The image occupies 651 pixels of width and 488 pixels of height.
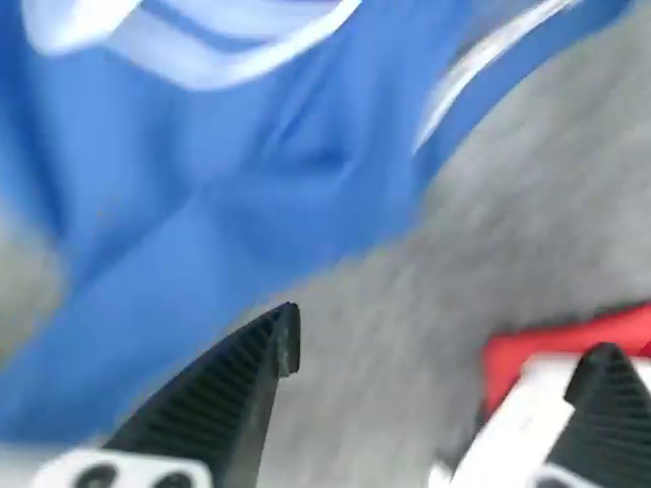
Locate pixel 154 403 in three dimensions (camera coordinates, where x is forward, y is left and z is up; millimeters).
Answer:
(88, 32, -31)

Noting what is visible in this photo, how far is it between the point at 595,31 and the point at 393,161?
0.295ft

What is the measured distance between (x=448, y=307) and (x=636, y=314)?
0.086 metres

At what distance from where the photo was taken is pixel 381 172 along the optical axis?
0.186 m

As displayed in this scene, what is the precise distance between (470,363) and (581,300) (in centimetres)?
5.9

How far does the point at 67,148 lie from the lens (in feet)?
0.560

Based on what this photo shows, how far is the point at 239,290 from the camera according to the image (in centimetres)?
19.8

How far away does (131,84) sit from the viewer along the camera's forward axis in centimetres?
16.5

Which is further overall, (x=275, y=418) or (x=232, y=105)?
(x=275, y=418)

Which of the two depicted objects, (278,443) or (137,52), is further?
(278,443)

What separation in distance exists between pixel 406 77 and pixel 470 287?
96mm

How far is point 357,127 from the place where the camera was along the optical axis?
17.9 cm

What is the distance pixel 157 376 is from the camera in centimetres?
20.6

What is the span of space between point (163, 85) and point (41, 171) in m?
0.057

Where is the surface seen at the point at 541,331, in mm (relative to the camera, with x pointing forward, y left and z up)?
(216, -103, -43)

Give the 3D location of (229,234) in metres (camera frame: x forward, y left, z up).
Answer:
(0.188, 0.037, 0.002)

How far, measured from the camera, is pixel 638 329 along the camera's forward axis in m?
0.209

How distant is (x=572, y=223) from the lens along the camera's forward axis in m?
0.204

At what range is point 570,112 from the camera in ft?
0.616

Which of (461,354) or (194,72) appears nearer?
(194,72)

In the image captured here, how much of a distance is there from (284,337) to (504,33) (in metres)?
0.141
